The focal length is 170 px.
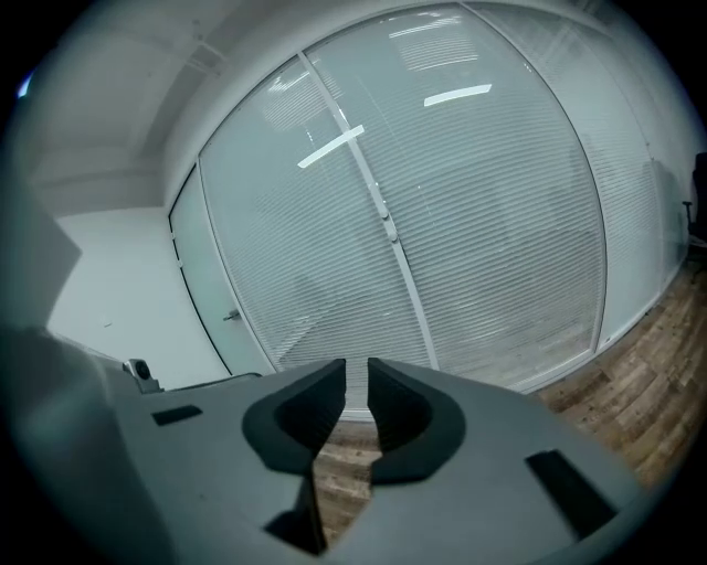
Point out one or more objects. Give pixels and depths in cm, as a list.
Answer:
- knobs (390, 234): 66.5 cm

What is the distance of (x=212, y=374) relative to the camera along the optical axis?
150.3 cm

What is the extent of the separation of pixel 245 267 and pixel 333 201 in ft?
2.42

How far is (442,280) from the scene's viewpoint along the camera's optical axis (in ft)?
2.19

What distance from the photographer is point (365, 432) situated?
3.191 ft

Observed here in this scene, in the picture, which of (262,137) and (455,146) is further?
(262,137)

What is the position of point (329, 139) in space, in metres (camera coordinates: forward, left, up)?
(0.642, 0.117, 0.661)

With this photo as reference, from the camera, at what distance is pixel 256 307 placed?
41.64 inches

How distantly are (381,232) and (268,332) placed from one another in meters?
1.01

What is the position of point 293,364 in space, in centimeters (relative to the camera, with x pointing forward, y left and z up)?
(109.7, 44.6, -61.6)

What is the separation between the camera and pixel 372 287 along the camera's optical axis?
0.78m

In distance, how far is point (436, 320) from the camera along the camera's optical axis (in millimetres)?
711

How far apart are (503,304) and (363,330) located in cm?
68.1

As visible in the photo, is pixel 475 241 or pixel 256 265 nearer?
pixel 475 241

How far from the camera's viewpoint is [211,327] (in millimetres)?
1427

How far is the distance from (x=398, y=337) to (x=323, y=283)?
0.47 m

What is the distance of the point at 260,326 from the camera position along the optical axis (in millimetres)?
1100
